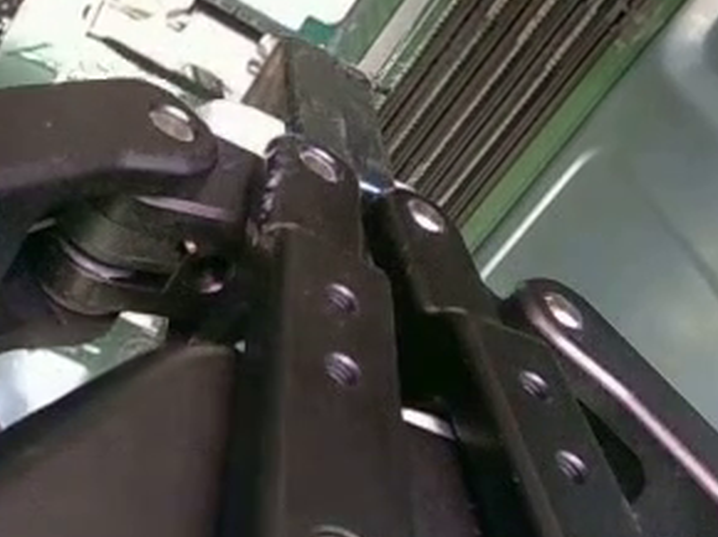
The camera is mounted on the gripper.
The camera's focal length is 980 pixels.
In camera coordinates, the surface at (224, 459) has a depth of 7.7cm.
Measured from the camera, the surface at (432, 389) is 10.6cm away.
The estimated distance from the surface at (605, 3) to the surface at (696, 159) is 4.7cm.
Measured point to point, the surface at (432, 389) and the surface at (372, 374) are 2.1cm apart.
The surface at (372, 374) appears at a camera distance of 8.6cm.
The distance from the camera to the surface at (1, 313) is 10.3cm.
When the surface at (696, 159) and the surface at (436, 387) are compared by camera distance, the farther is the surface at (696, 159).
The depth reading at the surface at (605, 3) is 23.8cm.
